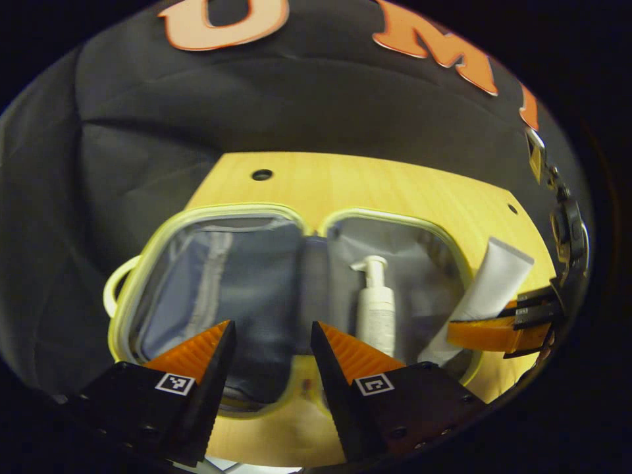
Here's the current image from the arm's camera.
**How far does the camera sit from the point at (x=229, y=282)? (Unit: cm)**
The point at (x=229, y=282) has a depth from the camera of 24.6 cm.

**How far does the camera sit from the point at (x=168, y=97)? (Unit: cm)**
The point at (x=168, y=97) has a depth from the camera of 30.4 cm.

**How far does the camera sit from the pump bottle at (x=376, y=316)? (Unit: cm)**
The pump bottle at (x=376, y=316) has a depth from the camera of 22.7 cm.

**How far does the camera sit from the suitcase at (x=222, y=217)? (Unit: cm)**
The suitcase at (x=222, y=217) has a depth from the camera of 29.4 cm.

